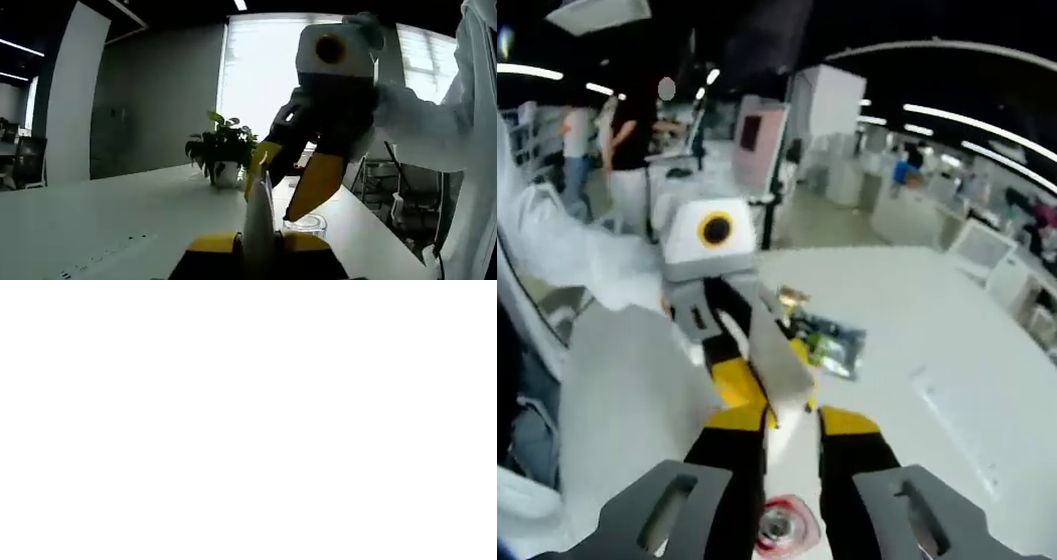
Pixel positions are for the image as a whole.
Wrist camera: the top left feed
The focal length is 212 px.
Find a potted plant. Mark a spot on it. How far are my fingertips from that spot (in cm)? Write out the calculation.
Where the fingertips would meet: pixel (256, 214), depth ≈ 12.4 cm
Potted plant: pixel (222, 148), depth ≈ 96.2 cm
Forward = object depth − fingertip depth = 96.2 − 12.4 = 83.8 cm
Right of the fingertips ≈ -17.2 cm
Down from the fingertips ≈ 2.2 cm
Distance = √(forward² + right² + down²) = √(83.8² + (-17.2)² + 2.2²) = 85.6 cm
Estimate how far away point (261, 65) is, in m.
2.620
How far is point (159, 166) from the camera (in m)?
2.590
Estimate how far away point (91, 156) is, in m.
2.720
